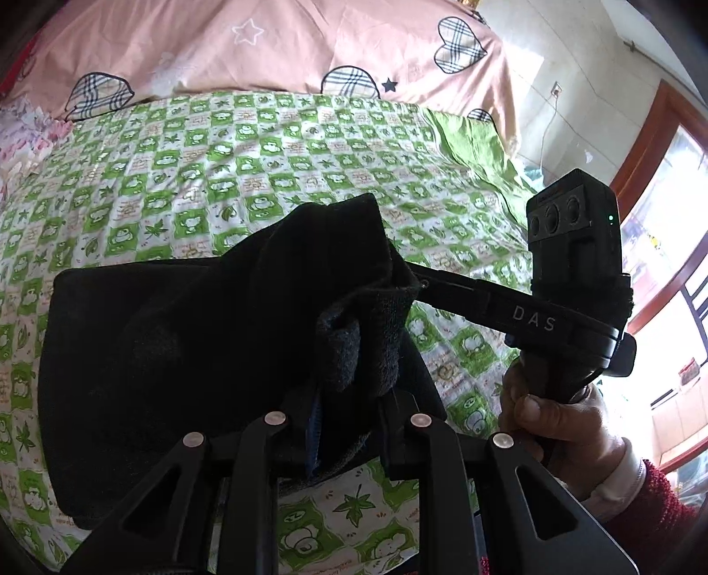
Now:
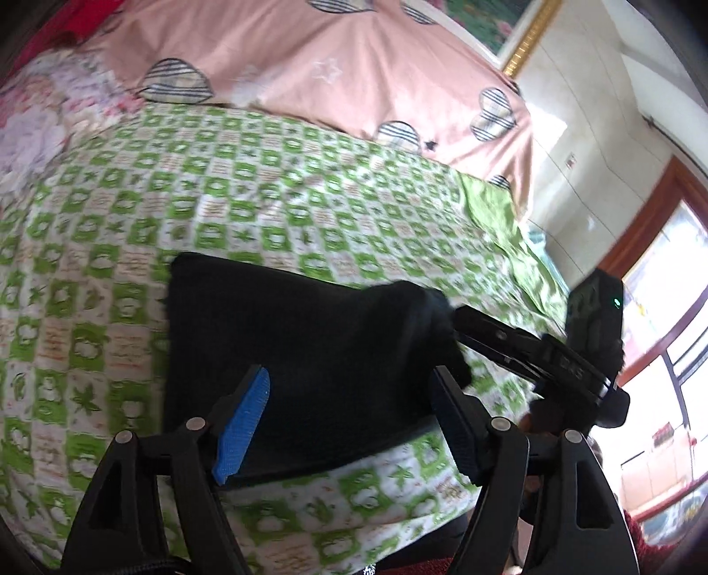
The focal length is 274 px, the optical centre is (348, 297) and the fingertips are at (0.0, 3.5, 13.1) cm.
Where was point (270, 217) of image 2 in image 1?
[188, 200]
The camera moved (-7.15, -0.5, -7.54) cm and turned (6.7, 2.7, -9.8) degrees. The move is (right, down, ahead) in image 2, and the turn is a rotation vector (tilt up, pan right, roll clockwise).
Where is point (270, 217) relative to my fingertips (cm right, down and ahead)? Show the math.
Same point in image 1: (188, 200)
Lens distortion: too large to triangulate
Estimated depth ≈ 33.3 cm
Right of the camera ≈ -10.0 cm
Down from the camera ≈ -10.4 cm
From the fingertips = (right, down, depth) - fingertips = (-10.0, -10.4, 33.3) - (0.0, 3.5, 13.1) = (-10.0, -13.9, 20.2) cm
Between the fingers? no
